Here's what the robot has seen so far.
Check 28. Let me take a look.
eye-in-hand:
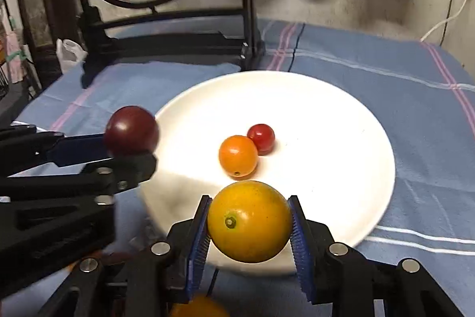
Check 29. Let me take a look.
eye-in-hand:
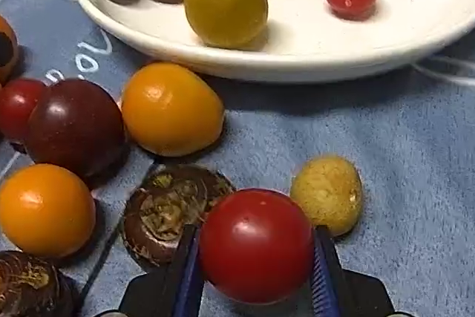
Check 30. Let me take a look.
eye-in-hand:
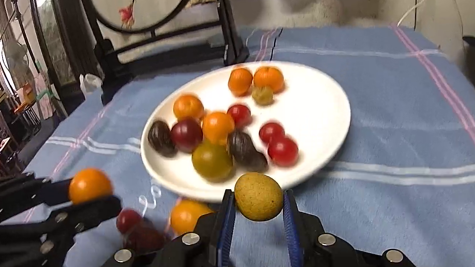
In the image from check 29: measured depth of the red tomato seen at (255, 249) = 10.7 cm
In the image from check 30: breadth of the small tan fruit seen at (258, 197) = 2.5 cm
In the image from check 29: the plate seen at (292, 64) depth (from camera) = 17.2 cm
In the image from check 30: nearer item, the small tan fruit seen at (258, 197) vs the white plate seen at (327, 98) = the small tan fruit
